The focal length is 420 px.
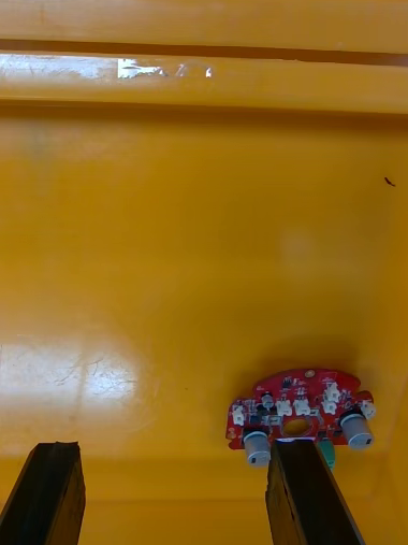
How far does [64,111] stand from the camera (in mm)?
195

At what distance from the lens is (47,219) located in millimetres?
216

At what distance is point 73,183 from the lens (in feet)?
0.687

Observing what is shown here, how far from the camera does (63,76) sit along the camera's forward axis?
133 mm

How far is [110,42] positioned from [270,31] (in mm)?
52

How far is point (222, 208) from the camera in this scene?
0.223 metres

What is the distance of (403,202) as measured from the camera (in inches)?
9.11

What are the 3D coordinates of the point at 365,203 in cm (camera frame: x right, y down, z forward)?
(8.6, -3.7, 22.9)

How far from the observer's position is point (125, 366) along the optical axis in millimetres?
257

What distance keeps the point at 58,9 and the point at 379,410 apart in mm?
288

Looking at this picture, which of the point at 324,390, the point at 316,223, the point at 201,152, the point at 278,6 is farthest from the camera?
the point at 324,390

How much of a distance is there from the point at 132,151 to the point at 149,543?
0.260 metres

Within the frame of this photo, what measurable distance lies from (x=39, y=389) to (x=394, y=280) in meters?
0.223

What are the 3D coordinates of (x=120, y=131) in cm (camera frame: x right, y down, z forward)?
(-4.1, -6.9, 20.2)

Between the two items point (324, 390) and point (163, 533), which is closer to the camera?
point (324, 390)

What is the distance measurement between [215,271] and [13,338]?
12.4 cm

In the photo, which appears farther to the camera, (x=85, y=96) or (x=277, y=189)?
(x=277, y=189)

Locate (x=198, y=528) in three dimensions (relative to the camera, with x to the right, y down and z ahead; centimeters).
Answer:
(-0.4, 17.9, 30.0)

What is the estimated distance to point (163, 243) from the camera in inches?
8.95

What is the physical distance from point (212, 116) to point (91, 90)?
0.080 meters

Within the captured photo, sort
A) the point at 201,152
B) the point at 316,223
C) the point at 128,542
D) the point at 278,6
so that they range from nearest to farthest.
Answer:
the point at 278,6, the point at 201,152, the point at 316,223, the point at 128,542

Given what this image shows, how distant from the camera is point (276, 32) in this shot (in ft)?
0.441

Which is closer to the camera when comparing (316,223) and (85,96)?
(85,96)
